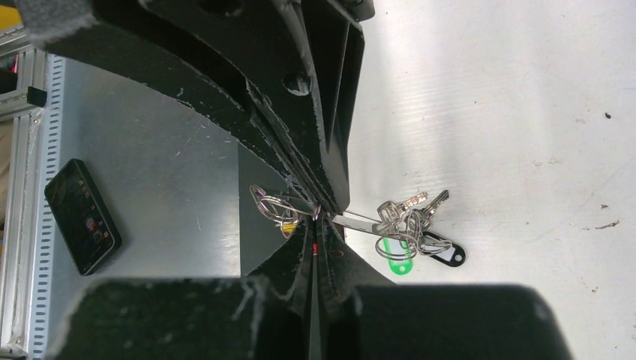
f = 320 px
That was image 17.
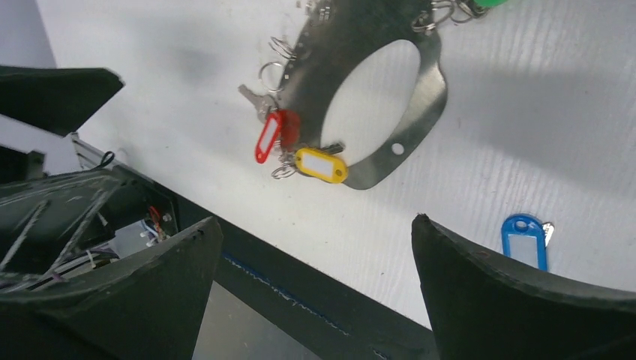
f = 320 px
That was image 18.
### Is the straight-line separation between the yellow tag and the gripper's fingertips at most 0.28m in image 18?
Yes

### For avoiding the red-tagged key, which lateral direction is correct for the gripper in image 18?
right

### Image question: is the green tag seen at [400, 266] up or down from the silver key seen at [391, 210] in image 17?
down

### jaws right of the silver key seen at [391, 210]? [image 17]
No

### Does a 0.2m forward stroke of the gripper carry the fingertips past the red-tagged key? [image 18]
Yes

